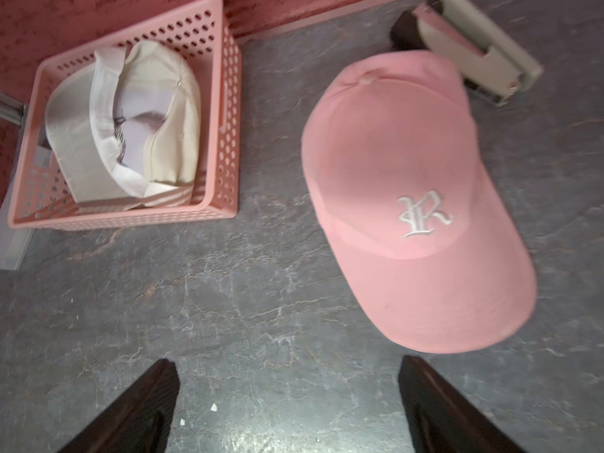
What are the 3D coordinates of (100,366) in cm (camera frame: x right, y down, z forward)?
(-29.2, 18.9, 36.6)

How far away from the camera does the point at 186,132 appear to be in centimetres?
32.4

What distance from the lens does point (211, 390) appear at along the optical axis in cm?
31.9

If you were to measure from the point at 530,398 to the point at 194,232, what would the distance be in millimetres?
391

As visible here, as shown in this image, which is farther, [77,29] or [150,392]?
[77,29]

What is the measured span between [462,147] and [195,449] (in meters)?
0.41

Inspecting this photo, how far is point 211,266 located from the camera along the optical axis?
34.7 centimetres

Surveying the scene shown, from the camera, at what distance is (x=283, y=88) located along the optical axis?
1.191 ft

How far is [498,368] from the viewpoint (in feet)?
0.84

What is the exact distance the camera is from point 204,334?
0.33 m

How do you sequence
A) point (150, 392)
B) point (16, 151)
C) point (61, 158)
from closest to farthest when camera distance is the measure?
point (150, 392)
point (61, 158)
point (16, 151)

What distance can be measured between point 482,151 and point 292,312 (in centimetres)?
26.1

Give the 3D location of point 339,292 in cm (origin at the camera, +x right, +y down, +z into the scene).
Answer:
(4.0, 6.8, 30.1)

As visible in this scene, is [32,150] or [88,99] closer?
[88,99]

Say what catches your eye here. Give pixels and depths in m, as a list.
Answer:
- pink baseball cap [402, 176]: 0.212 m

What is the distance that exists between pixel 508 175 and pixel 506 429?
0.22 m

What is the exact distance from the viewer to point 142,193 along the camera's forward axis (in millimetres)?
328

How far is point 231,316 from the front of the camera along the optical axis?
0.33 metres
